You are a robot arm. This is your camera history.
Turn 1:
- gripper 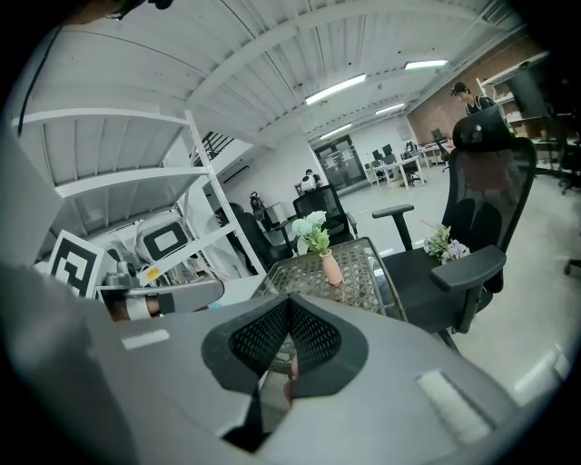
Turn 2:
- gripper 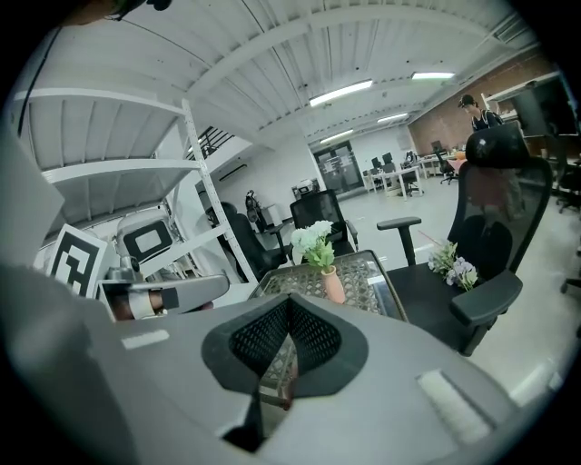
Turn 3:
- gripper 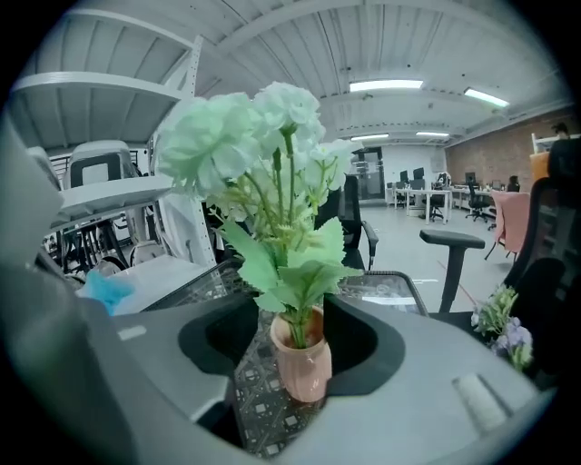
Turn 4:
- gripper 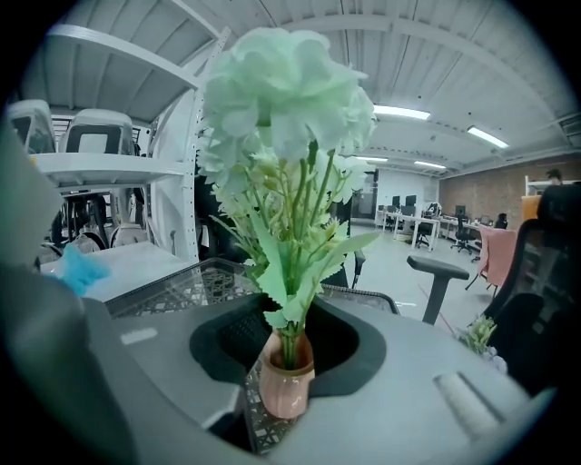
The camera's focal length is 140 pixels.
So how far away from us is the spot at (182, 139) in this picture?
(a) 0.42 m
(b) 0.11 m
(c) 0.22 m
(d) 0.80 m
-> a
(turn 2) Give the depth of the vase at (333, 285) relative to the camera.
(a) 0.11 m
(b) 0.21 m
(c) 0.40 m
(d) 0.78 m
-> c
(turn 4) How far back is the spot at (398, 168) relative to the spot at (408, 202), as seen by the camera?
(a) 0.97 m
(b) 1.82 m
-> a
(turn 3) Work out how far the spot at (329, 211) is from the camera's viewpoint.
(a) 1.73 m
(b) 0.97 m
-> b
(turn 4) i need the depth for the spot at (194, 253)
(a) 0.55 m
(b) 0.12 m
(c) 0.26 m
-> a
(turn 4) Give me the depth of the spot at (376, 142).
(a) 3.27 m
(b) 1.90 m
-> a
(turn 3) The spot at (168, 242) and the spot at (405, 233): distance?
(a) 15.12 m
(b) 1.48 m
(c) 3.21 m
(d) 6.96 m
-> c
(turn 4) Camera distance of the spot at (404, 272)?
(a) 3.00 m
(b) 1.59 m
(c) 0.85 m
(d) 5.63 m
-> b
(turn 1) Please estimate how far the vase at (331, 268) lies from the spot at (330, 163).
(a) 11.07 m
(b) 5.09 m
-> b
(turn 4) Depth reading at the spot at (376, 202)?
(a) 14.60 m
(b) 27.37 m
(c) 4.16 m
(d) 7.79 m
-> c
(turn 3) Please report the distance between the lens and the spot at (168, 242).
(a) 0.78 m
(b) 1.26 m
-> a
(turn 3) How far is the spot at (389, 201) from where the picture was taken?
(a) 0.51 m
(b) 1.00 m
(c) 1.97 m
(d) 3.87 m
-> d
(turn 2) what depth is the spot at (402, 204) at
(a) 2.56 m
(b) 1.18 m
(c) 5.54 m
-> a
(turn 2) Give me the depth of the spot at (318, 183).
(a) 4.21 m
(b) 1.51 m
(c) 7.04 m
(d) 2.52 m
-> a
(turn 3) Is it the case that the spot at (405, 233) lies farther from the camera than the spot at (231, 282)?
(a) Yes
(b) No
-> a
